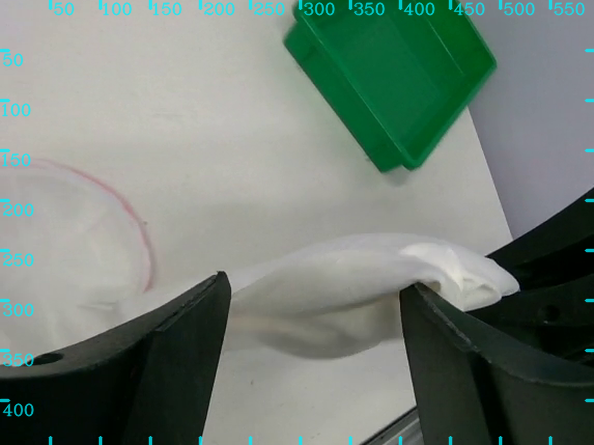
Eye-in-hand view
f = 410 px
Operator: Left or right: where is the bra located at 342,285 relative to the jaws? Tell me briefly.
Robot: right
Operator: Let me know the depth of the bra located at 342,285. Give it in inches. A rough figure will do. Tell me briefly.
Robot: Estimated at 6 inches.
